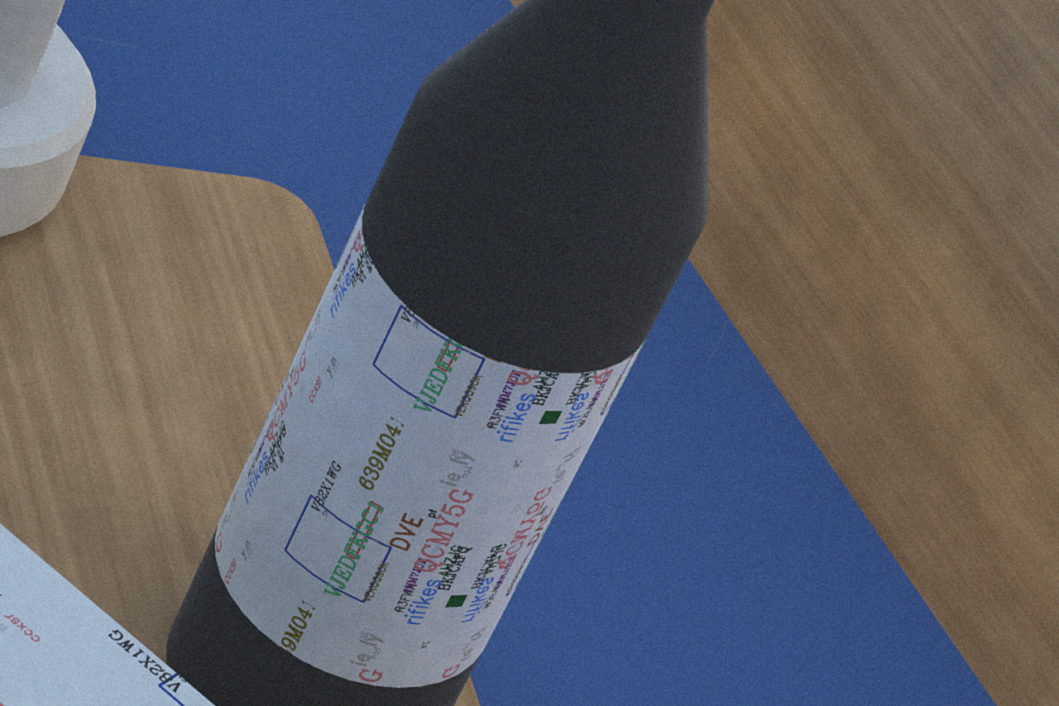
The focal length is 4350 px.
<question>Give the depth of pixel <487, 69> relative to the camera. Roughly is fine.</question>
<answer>1015 mm</answer>
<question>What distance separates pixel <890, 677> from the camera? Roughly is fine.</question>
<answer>1248 mm</answer>
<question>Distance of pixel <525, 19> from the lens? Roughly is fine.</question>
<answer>1013 mm</answer>
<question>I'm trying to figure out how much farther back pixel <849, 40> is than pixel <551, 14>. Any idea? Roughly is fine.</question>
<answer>439 mm</answer>
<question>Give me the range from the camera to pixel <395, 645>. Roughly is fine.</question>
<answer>1089 mm</answer>
